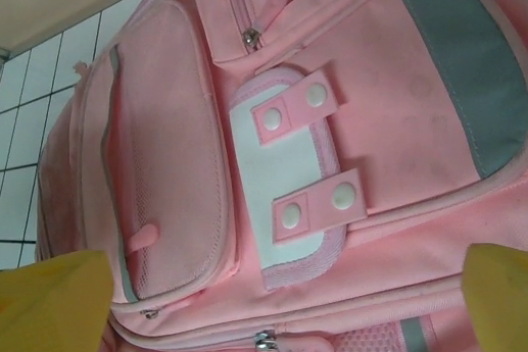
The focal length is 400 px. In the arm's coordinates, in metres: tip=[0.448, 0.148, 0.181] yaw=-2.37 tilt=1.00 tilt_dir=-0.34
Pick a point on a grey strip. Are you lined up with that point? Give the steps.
Grey strip: pixel (475, 60)
Going straight down, the gripper lands at: (424, 275)
Gap right in the picture ≈ 0.040 m
Gap up in the picture ≈ 0.085 m
Picture right, in the arm's axes = (cos(yaw), sin(yaw)) = (cos(-2.37), sin(-2.37)) = (-0.717, -0.697)
Picture up, in the arm's axes = (-sin(yaw), cos(yaw)) = (0.697, -0.717)
Move = gap right × picture right + gap up × picture up = 0.040 × (-0.717, -0.697) + 0.085 × (0.697, -0.717) = (0.031, -0.089) m
Target = tip + move = (0.448, 0.148) + (0.031, -0.089) = (0.479, 0.059) m
Distance to move = √(0.031² + (-0.089)²) = 0.094 m
Lined up (within 0.02 m)? 0.094 ≥ 0.02, so no
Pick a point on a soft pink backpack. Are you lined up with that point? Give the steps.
Soft pink backpack: pixel (345, 93)
Going straight down, the gripper lands at: (424, 275)
Gap right in the picture ≈ -0.023 m
Gap up in the picture ≈ 0.089 m
Picture right, in the arm's axes = (cos(yaw), sin(yaw)) = (cos(-2.37), sin(-2.37)) = (-0.717, -0.697)
Picture up, in the arm's axes = (-sin(yaw), cos(yaw)) = (0.697, -0.717)
Move = gap right × picture right + gap up × picture up = -0.023 × (-0.717, -0.697) + 0.089 × (0.697, -0.717) = (0.079, -0.048) m
Target = tip + move = (0.448, 0.148) + (0.079, -0.048) = (0.527, 0.100) m
Distance to move = √(0.079² + (-0.048)²) = 0.092 m
Lined up (within 0.02 m)? 0.092 ≥ 0.02, so no
